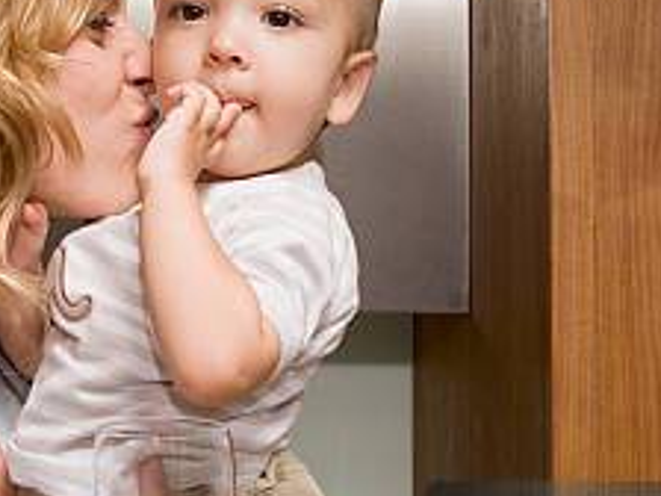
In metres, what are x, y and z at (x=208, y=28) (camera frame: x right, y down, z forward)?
(-0.09, -0.17, 1.40)

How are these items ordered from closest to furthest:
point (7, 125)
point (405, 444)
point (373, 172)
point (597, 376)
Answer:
point (7, 125), point (597, 376), point (373, 172), point (405, 444)

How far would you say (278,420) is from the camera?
1.32 m

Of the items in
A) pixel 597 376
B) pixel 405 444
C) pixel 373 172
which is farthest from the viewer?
pixel 405 444

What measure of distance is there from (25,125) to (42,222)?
0.11 metres

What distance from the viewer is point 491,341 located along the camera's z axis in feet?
6.63

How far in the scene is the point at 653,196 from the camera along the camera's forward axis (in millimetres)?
1742

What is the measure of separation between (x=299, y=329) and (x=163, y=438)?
31cm

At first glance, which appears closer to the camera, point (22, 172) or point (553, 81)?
point (22, 172)

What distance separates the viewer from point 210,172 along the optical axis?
141cm

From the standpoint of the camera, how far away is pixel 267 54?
4.56ft

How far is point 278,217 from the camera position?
1.34 m

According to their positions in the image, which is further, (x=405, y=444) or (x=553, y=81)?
(x=405, y=444)

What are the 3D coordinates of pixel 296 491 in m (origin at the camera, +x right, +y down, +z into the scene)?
(-0.03, 0.18, 1.35)

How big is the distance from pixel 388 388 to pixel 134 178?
1147 mm

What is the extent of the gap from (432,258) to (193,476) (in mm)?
1139

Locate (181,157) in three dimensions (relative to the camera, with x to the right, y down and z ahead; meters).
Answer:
(-0.10, -0.06, 1.27)

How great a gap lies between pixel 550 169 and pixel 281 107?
43 centimetres

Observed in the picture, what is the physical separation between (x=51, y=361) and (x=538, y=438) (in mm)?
631

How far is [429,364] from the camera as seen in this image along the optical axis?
7.78ft

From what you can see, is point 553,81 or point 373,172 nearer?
point 553,81

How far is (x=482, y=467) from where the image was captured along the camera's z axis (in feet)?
6.66

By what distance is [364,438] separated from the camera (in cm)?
245
